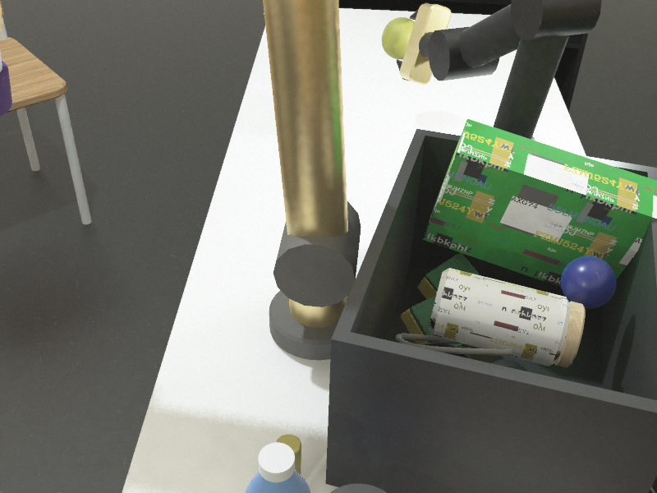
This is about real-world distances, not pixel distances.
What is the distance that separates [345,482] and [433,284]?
28.5 centimetres

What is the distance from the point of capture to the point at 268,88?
60.59 inches

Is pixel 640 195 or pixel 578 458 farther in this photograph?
pixel 640 195

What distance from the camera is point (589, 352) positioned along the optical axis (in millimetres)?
972

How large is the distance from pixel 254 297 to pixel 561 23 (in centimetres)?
52.4

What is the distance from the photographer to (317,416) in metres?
0.883

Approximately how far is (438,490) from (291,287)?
28.3 cm

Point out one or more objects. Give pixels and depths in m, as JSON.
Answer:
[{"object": "ball", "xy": [588, 282], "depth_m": 0.788}, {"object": "jar", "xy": [507, 318], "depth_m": 0.771}]

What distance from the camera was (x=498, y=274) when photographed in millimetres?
1065

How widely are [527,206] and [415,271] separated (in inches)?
9.92

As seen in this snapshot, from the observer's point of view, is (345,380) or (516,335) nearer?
(345,380)

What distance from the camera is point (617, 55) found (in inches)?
133.41

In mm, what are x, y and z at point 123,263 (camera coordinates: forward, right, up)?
(2167, -588, -48)

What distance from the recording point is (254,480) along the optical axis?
0.641 meters

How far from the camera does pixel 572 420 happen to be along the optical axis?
0.652 metres

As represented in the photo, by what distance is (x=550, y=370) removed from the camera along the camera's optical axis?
946mm

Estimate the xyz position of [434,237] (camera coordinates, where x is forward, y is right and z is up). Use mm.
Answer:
(964, 135, 11)

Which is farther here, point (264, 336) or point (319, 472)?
point (264, 336)
